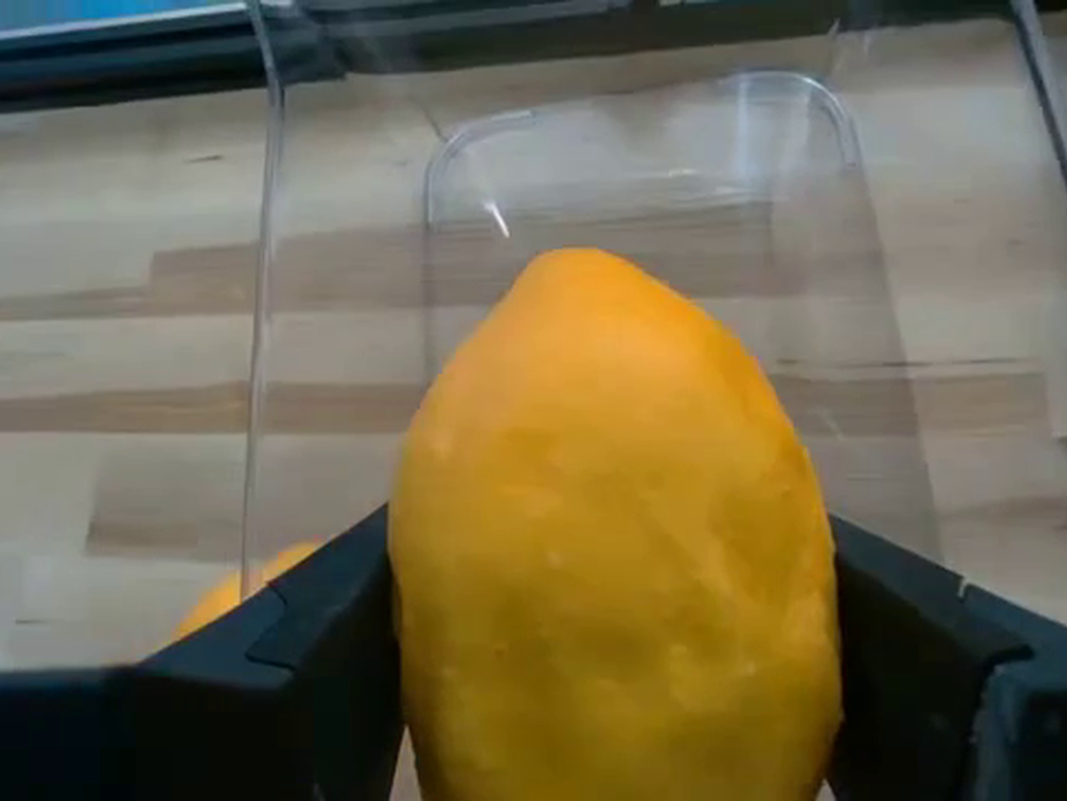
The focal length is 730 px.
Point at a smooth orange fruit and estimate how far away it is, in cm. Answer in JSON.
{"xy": [610, 535], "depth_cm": 7.1}
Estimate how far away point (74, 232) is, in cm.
28.7
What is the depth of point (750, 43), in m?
0.251
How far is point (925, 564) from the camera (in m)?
0.081
